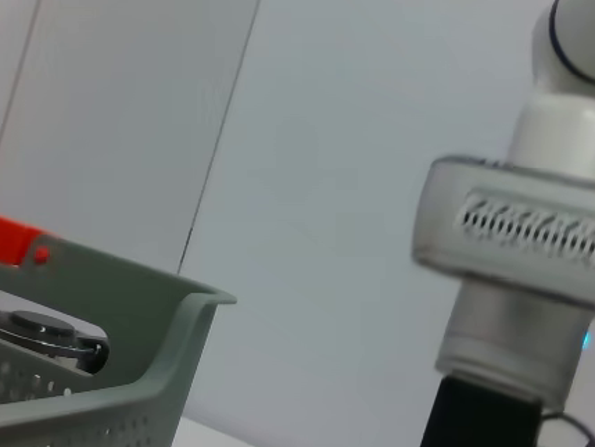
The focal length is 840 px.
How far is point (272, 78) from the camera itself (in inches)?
38.75

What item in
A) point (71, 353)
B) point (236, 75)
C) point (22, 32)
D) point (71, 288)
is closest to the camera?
point (71, 288)

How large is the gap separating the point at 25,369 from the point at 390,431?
21.12 inches

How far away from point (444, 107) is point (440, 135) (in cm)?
3.0

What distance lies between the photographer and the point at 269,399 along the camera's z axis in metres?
0.937

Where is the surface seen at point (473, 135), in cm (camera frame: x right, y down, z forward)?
(18.4, -9.2, 90.7)

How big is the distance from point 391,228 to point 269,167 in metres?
0.159

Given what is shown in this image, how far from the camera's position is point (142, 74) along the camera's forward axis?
876 mm

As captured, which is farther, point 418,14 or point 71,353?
point 418,14

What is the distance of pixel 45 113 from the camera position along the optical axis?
2.458 feet

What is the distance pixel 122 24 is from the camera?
2.705 feet

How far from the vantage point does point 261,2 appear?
3.278 ft

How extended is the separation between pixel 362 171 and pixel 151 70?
253 mm

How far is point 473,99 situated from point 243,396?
1.343 feet

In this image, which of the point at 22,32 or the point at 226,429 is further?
the point at 226,429

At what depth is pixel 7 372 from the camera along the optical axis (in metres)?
0.437

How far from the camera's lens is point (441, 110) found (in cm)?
92.0

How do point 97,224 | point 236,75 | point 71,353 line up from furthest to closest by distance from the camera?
point 236,75 → point 97,224 → point 71,353

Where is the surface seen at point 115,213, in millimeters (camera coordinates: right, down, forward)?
(-197, -11, 905)

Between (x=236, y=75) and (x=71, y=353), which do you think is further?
(x=236, y=75)

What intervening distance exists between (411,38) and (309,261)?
0.879ft

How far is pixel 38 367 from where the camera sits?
43.3 cm

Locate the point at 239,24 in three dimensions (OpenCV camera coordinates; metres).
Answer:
(-0.069, -0.236, 1.004)
